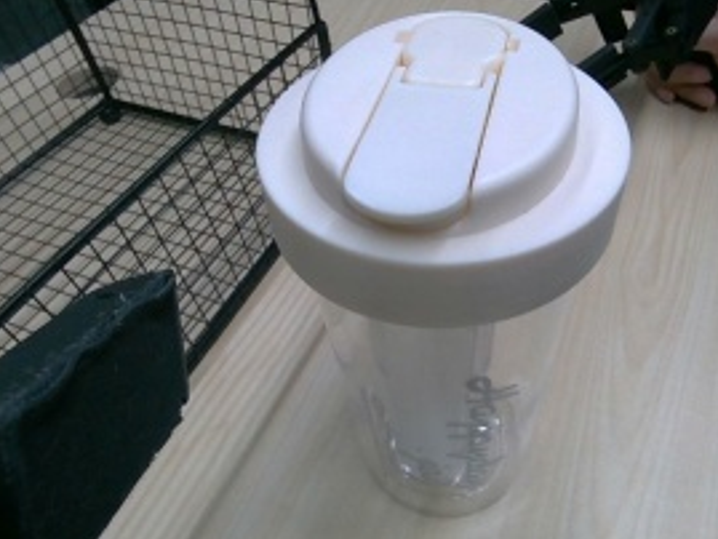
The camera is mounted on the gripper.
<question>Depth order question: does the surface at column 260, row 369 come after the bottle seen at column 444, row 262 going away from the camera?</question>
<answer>yes</answer>
